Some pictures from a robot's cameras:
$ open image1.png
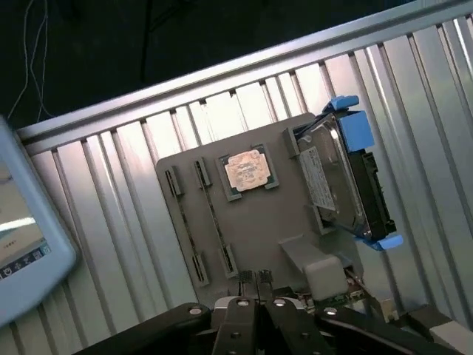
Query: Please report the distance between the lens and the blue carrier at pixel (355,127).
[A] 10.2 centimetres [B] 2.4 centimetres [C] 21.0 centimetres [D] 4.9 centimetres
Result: [C]
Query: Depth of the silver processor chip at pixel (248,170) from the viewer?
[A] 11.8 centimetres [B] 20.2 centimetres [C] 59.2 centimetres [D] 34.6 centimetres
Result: [D]
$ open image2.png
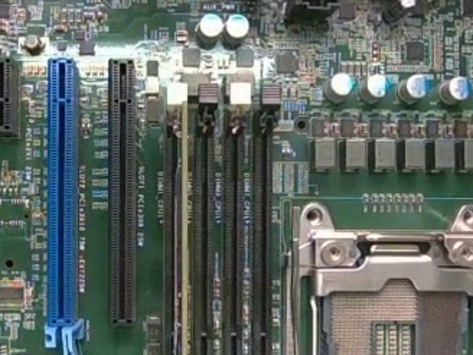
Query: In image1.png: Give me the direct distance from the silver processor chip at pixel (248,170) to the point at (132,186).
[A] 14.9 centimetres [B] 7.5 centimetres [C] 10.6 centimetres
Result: [A]
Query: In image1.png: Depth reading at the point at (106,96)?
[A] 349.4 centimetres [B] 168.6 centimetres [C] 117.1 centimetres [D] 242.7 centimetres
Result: [C]
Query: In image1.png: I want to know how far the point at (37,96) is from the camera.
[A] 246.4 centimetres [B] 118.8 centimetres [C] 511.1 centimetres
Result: [B]
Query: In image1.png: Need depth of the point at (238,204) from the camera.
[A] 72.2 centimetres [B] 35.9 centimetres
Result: [B]
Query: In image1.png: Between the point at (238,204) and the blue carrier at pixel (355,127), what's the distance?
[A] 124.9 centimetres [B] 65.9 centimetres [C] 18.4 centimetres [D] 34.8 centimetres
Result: [C]
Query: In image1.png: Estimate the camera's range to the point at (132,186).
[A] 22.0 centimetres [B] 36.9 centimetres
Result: [B]
